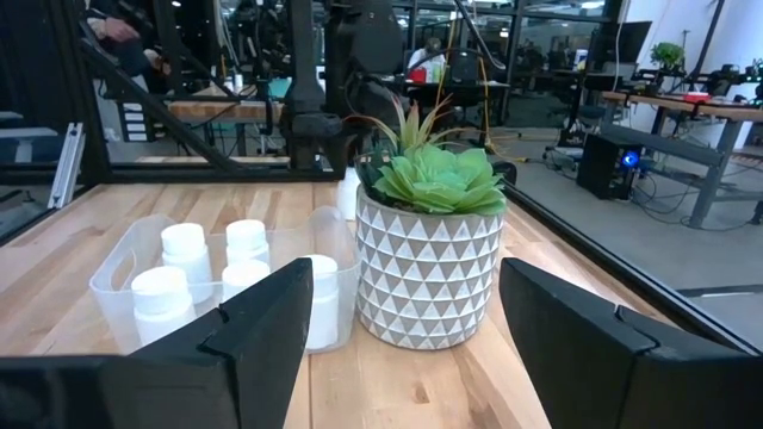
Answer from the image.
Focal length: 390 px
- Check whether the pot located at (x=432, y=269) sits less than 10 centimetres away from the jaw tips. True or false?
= False
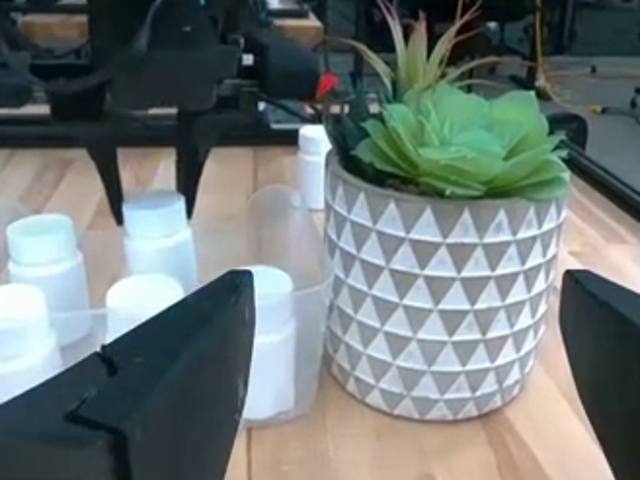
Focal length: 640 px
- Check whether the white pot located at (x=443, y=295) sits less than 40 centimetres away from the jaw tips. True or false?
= True
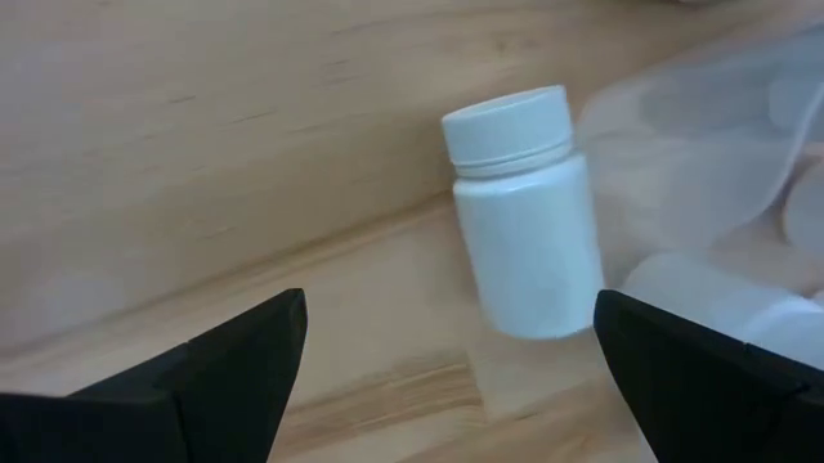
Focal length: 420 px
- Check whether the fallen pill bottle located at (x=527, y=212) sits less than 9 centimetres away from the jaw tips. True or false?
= True
